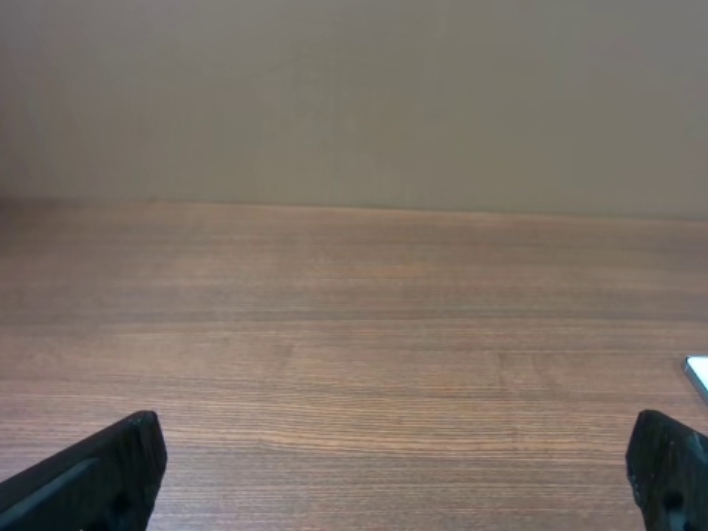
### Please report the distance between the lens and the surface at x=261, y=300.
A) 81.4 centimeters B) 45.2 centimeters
B)

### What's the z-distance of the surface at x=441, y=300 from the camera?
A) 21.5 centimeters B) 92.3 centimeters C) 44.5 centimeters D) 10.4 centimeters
C)

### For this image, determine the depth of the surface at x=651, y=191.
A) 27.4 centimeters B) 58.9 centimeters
B)

